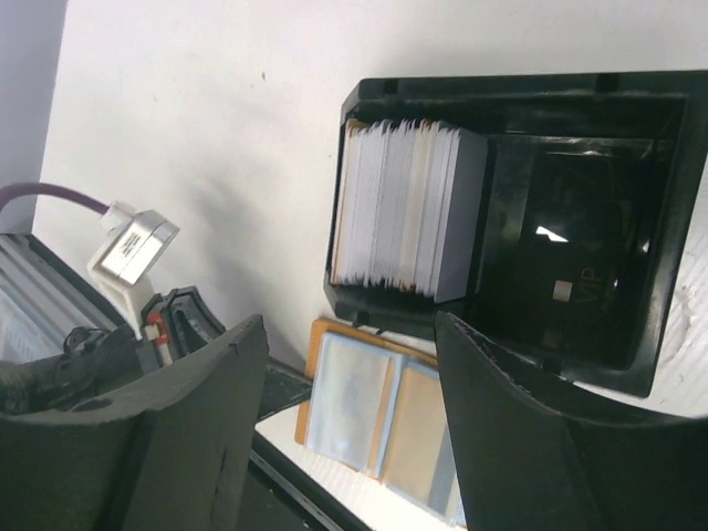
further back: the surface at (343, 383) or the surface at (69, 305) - the surface at (69, 305)
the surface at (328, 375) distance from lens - 31.6 centimetres
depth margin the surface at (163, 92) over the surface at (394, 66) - 10.7 centimetres
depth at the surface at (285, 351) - 35.5 centimetres
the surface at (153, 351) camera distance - 26.2 centimetres
